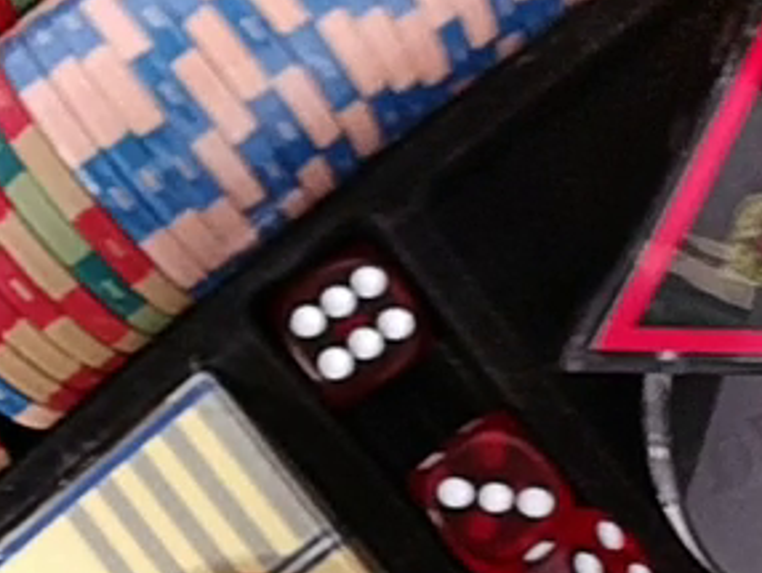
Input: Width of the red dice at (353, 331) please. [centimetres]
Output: That'd be about 1.6 cm.
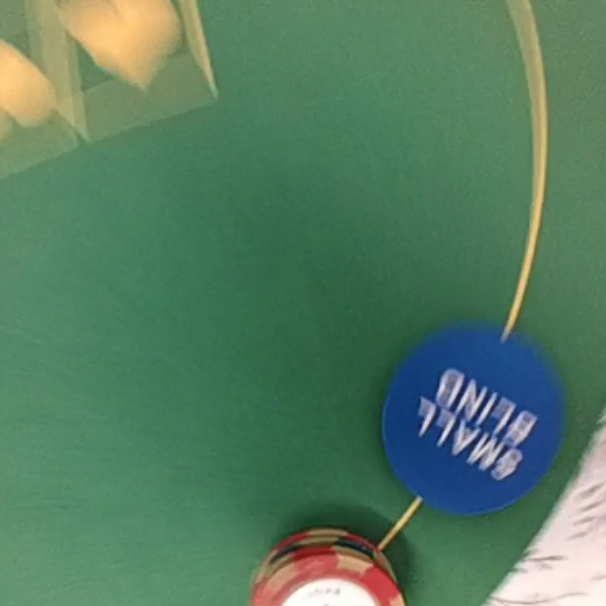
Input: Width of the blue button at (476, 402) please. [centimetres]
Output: That'd be about 5.0 cm.
